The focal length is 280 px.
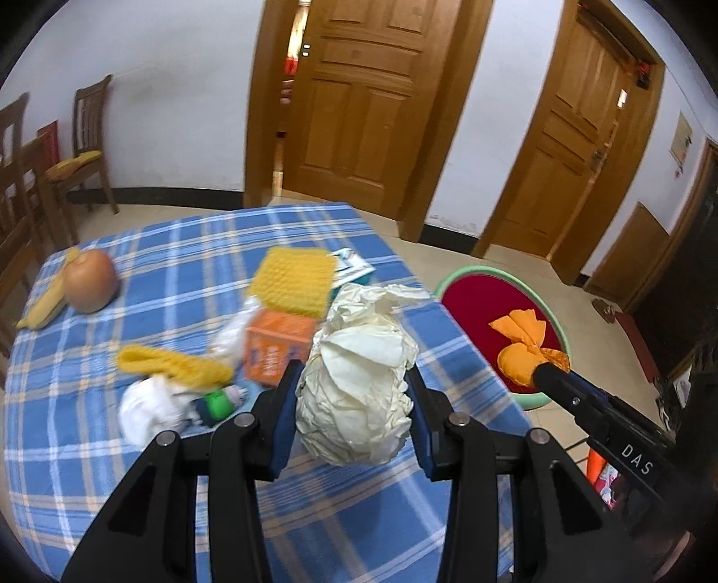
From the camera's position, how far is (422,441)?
7.5cm

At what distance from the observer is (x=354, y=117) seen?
1283 mm

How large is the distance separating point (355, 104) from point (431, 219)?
760 millimetres

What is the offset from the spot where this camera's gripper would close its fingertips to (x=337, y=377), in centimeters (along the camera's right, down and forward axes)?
(-0.6, -0.8, -4.0)

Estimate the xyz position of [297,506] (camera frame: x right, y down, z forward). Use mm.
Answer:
(-40, 145, 147)

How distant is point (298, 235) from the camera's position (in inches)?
14.71

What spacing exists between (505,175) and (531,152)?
0.210 meters

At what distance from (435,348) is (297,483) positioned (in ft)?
0.613

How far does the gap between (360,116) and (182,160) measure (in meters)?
1.004

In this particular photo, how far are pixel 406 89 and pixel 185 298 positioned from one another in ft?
4.699

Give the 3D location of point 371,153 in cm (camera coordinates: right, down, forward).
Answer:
(8.9, -80.6, 140.1)

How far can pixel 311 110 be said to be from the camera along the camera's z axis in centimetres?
129.6

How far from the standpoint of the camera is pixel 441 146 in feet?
3.644

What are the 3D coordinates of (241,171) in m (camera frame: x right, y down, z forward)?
(-0.592, -0.647, 1.234)

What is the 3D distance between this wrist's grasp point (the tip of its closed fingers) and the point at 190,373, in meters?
0.108

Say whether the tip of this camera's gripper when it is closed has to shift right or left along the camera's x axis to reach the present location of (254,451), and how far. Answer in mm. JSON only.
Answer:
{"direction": "left", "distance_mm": 29}

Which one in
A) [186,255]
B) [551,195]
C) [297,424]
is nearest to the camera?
[297,424]

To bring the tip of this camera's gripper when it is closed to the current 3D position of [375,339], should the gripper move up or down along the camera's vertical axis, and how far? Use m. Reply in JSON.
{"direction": "up", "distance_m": 0.020}

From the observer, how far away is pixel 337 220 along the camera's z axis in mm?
424

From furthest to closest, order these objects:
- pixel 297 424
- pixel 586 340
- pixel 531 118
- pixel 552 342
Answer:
pixel 586 340 → pixel 531 118 → pixel 552 342 → pixel 297 424

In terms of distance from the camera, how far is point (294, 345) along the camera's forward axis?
184mm

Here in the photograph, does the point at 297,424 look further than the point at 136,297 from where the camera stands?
No

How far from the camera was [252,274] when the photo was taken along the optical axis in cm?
30.0

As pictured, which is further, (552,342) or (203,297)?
(552,342)

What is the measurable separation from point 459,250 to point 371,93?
1.019 meters

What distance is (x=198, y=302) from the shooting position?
0.833ft

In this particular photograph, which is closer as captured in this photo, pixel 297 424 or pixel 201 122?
pixel 297 424
